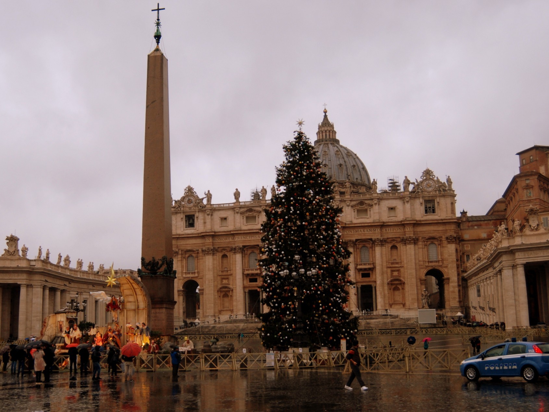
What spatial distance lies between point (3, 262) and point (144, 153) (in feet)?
121

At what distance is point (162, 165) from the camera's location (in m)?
25.9

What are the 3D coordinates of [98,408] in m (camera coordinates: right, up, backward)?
(-3.82, -4.40, -14.03)

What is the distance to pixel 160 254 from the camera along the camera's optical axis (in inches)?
1016

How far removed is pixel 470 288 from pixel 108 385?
65865 millimetres

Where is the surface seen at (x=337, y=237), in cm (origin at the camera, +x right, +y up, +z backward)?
(290, -147, -2964)

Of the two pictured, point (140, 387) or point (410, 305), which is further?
point (410, 305)

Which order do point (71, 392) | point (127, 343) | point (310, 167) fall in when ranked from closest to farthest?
point (71, 392), point (127, 343), point (310, 167)

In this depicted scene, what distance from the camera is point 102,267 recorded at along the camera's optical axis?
76.8 m

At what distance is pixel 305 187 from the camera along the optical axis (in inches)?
1178

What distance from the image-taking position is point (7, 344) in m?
42.5

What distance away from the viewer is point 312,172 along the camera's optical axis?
1189 inches

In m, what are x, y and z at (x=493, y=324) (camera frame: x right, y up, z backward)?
(16.80, -9.14, -49.34)

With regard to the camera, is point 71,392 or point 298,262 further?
point 298,262

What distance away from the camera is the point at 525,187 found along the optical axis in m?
65.4

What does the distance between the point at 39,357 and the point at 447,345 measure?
81.1 ft

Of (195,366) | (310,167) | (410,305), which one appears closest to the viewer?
(195,366)

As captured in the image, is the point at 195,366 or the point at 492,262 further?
the point at 492,262

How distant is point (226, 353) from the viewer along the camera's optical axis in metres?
25.7

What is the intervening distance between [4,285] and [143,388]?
46.0 meters

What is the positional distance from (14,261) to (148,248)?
36.2 metres

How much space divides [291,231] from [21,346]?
482 inches

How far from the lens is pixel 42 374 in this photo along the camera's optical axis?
25.0 meters
